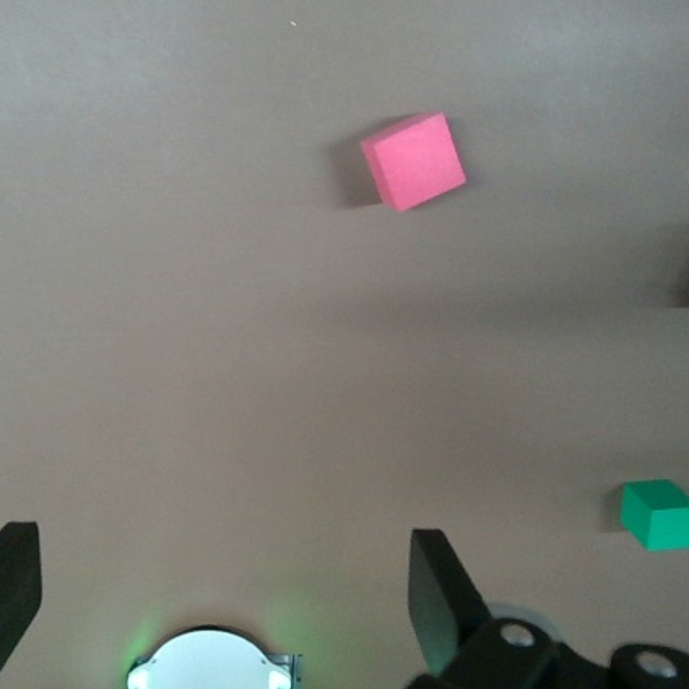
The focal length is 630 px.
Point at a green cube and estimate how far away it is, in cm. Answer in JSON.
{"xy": [658, 514], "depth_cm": 62.7}
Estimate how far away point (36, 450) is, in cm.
64.2
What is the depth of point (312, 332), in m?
0.607
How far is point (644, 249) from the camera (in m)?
0.588
